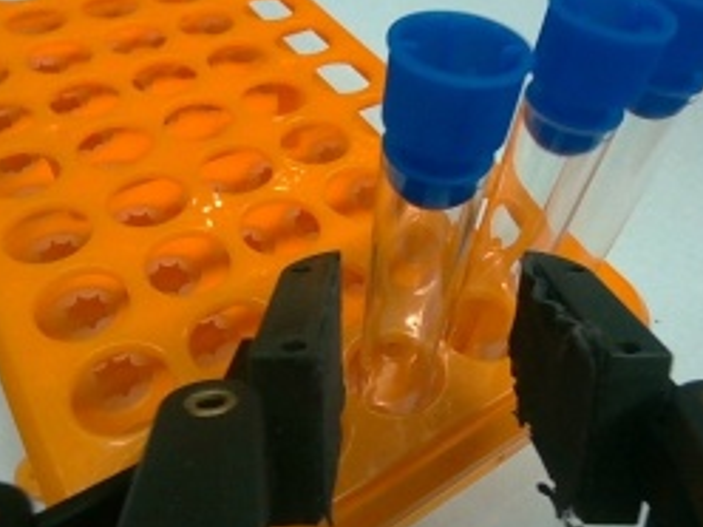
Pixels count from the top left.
Which side edge, left or right, could the blue-capped test tube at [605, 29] reach only after the longer sideways trip?
left
Which half of the picture would contain the blue-capped test tube, right or left, after a flip that keeps the top and bottom edges where they are?
left
